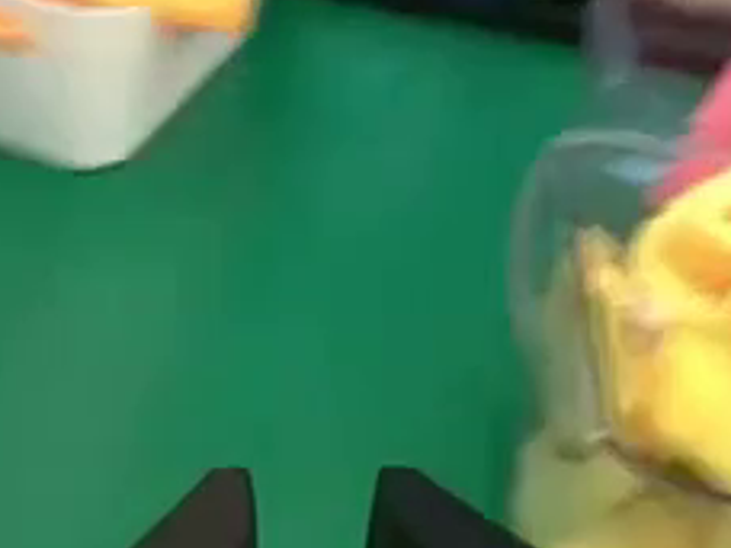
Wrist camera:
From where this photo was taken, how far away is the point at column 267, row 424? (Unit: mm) 368 mm
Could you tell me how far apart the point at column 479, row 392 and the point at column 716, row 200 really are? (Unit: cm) 12.9 cm
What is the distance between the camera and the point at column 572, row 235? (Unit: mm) 337 mm
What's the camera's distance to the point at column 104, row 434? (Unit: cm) 34.7 cm
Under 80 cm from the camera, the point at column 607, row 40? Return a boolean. True
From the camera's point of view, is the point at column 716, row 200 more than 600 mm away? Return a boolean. False
